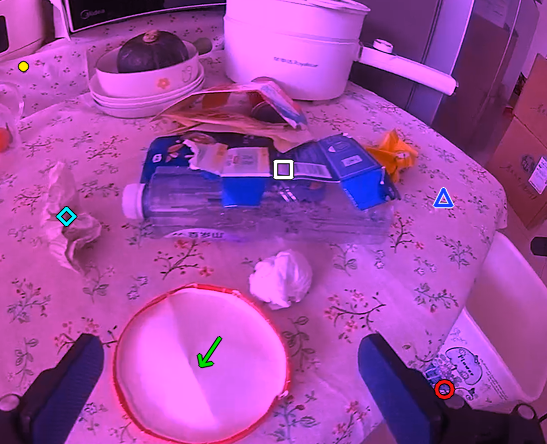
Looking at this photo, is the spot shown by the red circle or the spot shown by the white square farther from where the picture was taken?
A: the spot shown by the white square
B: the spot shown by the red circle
B
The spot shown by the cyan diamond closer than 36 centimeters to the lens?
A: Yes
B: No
A
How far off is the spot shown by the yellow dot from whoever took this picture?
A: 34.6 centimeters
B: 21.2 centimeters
A
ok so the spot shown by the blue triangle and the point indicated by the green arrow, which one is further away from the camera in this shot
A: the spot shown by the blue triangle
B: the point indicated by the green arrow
A
